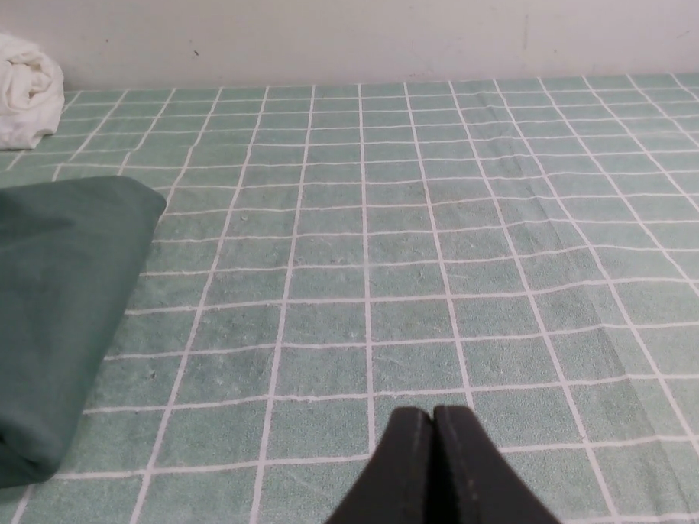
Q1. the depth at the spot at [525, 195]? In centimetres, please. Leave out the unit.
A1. 52.5

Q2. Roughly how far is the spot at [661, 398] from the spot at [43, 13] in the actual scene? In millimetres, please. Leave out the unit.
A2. 698

